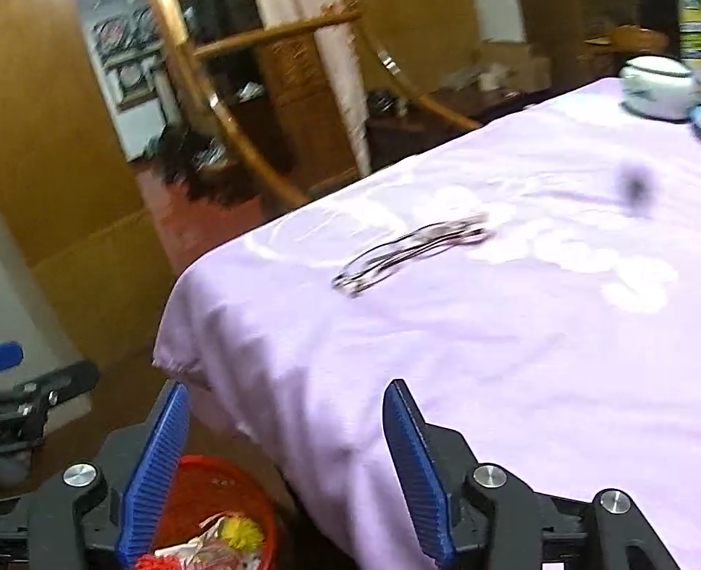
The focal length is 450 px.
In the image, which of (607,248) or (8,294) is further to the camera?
(8,294)

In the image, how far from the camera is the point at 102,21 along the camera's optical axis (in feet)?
12.791

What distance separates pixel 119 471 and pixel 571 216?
39.7cm

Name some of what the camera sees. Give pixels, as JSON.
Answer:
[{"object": "white lidded pot", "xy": [655, 85]}, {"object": "yellow can", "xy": [695, 9]}]

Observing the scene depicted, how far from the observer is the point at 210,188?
131.94 inches

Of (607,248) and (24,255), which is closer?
(607,248)

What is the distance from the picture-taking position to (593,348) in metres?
0.245

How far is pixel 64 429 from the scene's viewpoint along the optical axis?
1.243m

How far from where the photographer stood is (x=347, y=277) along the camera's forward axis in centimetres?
33.8

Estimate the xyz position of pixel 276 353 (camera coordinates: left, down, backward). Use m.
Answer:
(0.045, 0.043, -0.272)

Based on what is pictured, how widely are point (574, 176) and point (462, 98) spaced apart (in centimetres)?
195.3

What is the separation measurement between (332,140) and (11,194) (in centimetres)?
112.5

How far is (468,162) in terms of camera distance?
493 millimetres

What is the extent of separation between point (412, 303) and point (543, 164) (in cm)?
28.0

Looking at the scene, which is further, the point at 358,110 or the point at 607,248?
the point at 358,110

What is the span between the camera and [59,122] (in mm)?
1230

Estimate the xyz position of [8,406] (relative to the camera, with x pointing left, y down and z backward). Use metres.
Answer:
(0.148, 0.055, -0.148)

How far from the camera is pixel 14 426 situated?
145 mm
